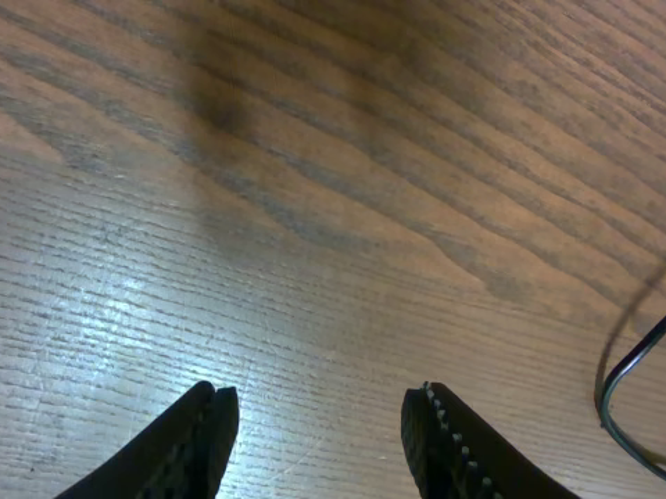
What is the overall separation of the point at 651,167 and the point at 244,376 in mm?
190

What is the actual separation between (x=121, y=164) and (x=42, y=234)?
0.035 meters

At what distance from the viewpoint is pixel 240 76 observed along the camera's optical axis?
0.477 feet

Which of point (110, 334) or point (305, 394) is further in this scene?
point (305, 394)

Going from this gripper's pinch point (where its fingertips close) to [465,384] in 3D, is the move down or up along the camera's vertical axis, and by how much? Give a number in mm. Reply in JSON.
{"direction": "down", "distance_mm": 25}

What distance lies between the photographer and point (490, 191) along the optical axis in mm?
178

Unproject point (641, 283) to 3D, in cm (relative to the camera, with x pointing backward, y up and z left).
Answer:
(-20.8, -1.6, -14.1)

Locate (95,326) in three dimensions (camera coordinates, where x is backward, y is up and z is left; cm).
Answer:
(-15.4, -2.7, 8.3)

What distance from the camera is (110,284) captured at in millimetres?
152

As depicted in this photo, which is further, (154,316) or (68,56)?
(154,316)

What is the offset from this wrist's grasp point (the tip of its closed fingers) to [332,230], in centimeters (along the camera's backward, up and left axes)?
(-7.1, 4.1, -0.3)

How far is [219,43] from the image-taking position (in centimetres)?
14.1

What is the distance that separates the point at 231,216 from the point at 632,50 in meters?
0.167

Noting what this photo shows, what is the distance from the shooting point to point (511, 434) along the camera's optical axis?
212 mm

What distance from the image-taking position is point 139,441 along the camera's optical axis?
67 millimetres

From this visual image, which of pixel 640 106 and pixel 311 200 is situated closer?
pixel 311 200

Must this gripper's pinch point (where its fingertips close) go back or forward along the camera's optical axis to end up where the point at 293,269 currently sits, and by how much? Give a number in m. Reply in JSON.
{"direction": "forward", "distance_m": 0.071}

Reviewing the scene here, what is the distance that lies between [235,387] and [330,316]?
0.046m

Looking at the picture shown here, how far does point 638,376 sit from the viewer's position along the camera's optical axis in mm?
223

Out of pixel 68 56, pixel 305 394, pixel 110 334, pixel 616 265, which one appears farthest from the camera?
pixel 616 265

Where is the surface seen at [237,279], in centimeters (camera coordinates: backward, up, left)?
(-16.2, -1.1, 3.4)

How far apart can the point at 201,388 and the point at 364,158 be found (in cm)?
10.3

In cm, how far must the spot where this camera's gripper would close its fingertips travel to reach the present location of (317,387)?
8.9

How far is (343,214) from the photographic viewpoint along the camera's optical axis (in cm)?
16.5

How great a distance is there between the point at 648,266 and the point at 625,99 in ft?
0.253

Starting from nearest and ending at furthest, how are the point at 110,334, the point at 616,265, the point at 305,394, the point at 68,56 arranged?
the point at 68,56 → the point at 110,334 → the point at 305,394 → the point at 616,265

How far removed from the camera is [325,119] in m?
0.155
